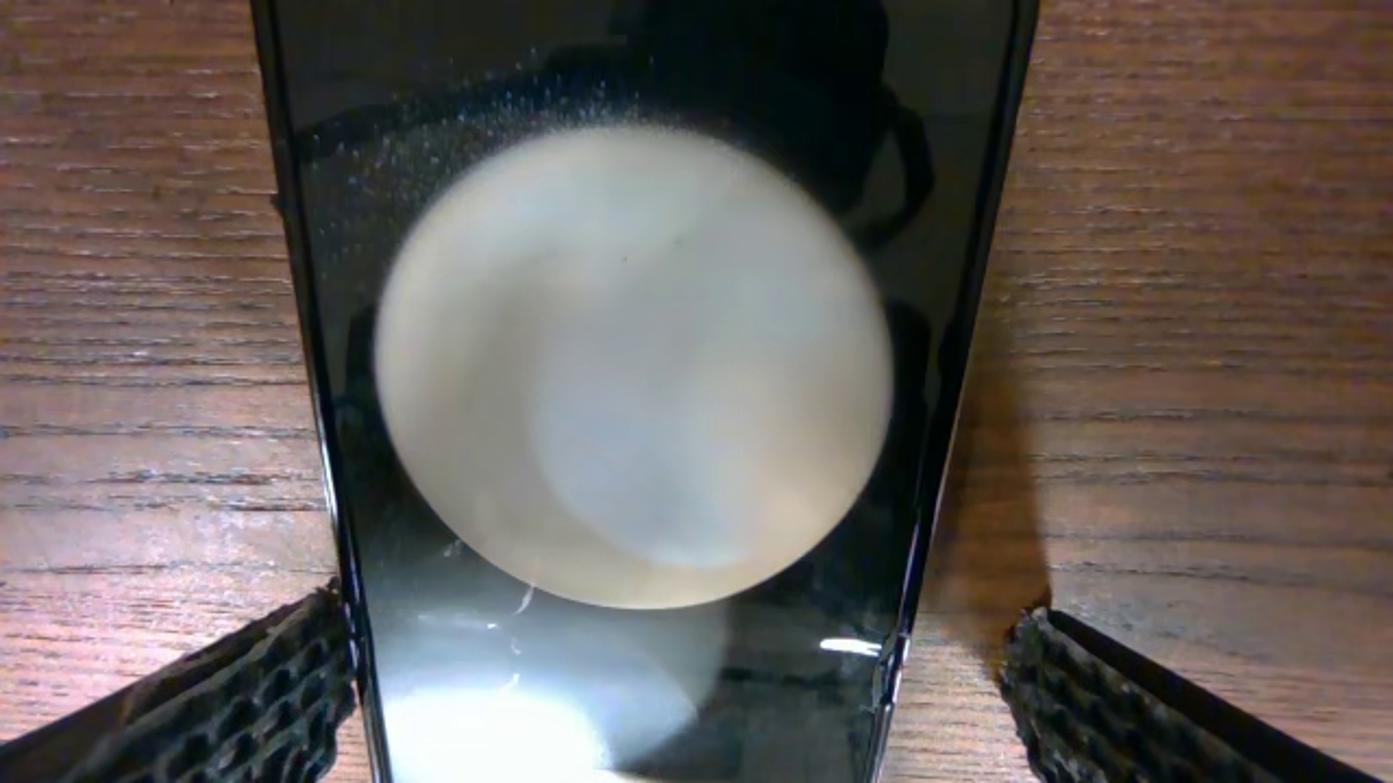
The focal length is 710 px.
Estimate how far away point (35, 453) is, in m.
0.090
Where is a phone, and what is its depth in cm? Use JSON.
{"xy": [529, 686], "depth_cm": 10.2}
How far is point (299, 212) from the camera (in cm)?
7.7
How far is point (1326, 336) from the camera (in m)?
0.082
